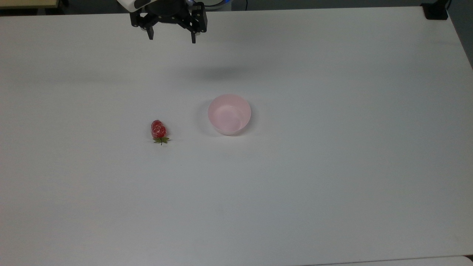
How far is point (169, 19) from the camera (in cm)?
64.6
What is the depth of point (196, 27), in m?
0.674
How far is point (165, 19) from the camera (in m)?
0.648
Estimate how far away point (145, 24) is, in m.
0.665
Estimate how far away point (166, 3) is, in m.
0.570
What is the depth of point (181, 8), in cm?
60.6
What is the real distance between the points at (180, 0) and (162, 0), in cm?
3.8
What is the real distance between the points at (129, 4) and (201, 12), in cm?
15.5
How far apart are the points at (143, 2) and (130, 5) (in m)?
0.024
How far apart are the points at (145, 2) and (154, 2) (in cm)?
3.8
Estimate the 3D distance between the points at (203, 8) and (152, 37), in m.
0.142
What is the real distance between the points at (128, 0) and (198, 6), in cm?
15.5
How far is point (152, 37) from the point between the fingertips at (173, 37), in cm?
4.5
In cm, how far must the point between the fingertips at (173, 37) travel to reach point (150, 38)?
4.9
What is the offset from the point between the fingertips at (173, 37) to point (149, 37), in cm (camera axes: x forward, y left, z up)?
-1.5, 4.8, -0.3
